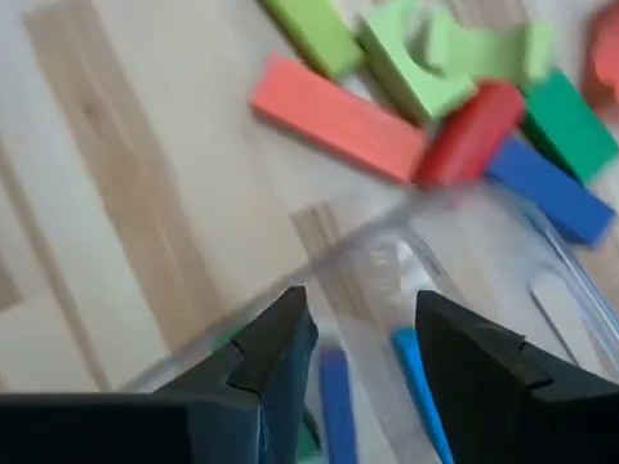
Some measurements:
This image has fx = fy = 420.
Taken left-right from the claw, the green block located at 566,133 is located 11.6 centimetres right.
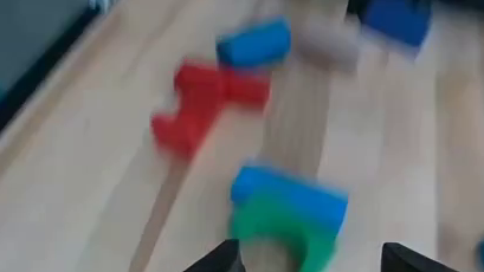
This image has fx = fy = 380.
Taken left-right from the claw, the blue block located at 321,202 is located 1.6 centimetres right.
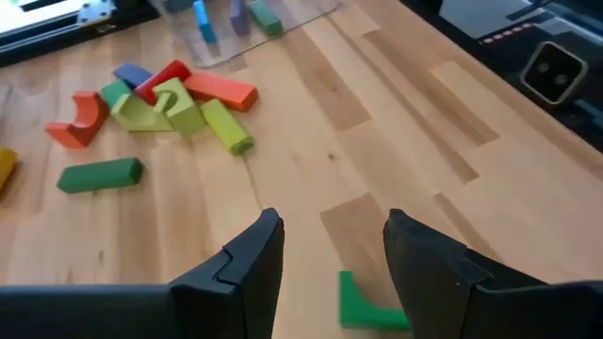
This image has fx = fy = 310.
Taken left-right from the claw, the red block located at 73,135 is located 25.6 centimetres left.
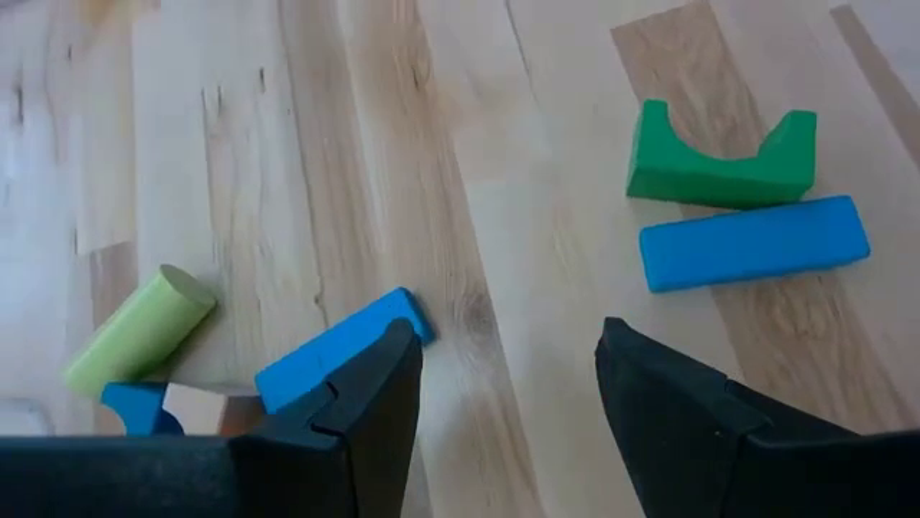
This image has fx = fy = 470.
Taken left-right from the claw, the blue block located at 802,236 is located 11.4 centimetres right.
